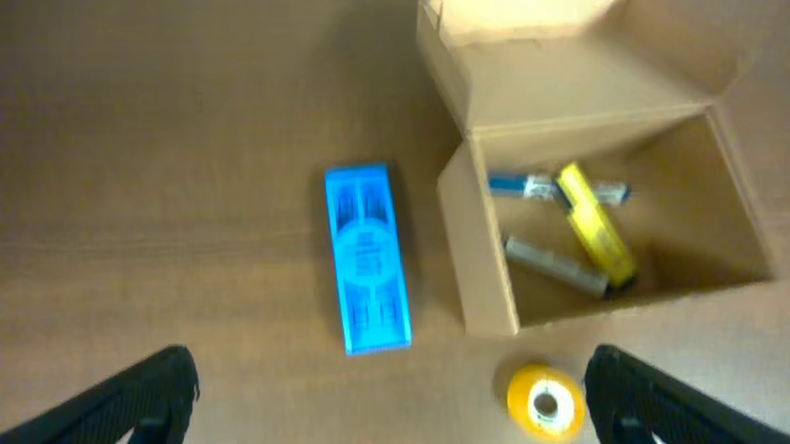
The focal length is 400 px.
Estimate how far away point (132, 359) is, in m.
0.30
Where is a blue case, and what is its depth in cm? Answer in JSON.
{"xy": [368, 258], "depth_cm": 31.6}
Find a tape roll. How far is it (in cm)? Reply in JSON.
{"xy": [544, 398], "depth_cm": 33.1}
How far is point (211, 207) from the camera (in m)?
0.34
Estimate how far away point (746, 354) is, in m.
0.36
